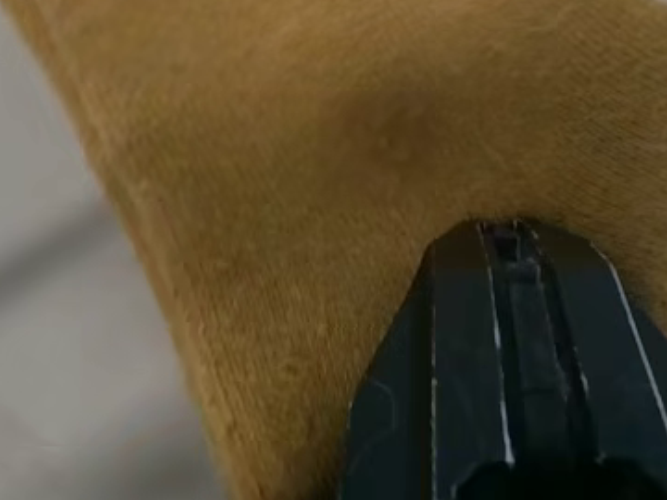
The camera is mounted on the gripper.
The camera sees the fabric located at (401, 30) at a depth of 10.3 cm.
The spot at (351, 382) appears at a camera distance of 8.5 cm.
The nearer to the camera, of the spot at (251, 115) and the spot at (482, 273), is the spot at (482, 273).
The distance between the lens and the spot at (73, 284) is 10.6 cm.
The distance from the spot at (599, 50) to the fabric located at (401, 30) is 2.8 cm.
